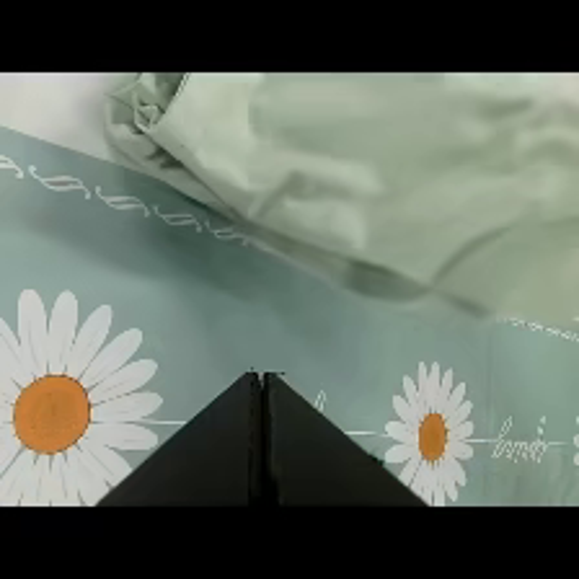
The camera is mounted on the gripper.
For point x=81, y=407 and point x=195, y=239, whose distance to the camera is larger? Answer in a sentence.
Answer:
Point x=195, y=239 lies farther out.
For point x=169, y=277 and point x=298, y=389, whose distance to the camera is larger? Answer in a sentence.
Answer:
Point x=298, y=389 lies farther out.
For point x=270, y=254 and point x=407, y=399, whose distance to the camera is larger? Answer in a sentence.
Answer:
Point x=407, y=399 lies farther out.
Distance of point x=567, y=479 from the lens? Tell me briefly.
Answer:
Roughly 64.4 cm from the viewpoint.
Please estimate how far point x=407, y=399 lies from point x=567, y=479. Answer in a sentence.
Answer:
My estimate is 28.3 cm.
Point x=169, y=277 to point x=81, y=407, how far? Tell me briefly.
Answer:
~8.5 cm
